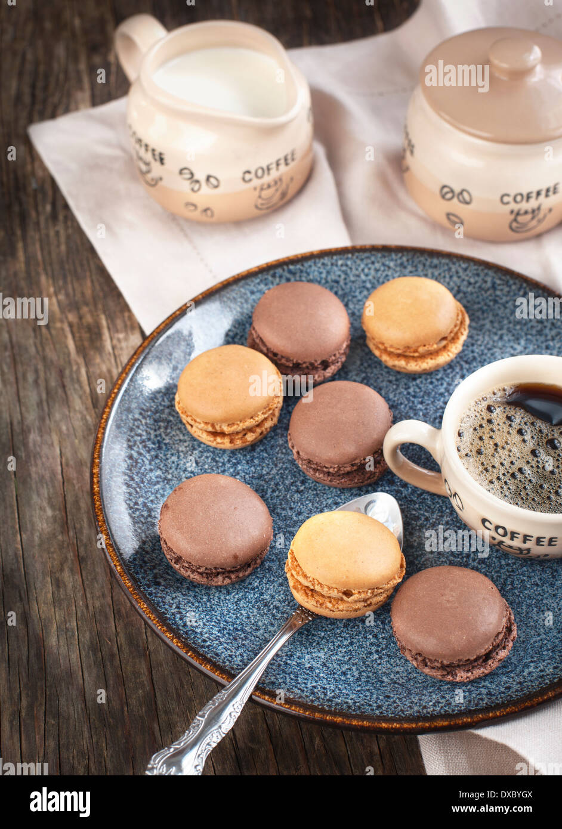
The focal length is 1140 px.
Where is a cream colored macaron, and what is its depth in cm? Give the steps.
Location: (343, 563)
Endpoints: (285, 571), (403, 557)
Size in pixels = sqrt((403 - 285)^2 + (571 - 557)^2) = 119 px
Real size: about 4.5 cm
Depth = focal length * real size / size in pixels = 1140 * 4.5 / 119 = 43.1 cm
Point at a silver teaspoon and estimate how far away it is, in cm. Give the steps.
Location: (247, 681)
Endpoints: (167, 773), (391, 497)
Size in pixels = sqrt((391 - 167)^2 + (773 - 497)^2) = 355 px
Real size: about 12.9 cm
Depth = focal length * real size / size in pixels = 1140 * 12.9 / 355 = 41.4 cm
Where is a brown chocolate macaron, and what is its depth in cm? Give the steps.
Location: (451, 622)
Endpoints: (397, 594), (508, 652)
Size in pixels = sqrt((508 - 397)^2 + (652 - 594)^2) = 125 px
Real size: about 4.7 cm
Depth = focal length * real size / size in pixels = 1140 * 4.7 / 125 = 42.9 cm
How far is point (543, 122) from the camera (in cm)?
50.6
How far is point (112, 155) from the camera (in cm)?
64.1
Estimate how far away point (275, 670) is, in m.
0.43
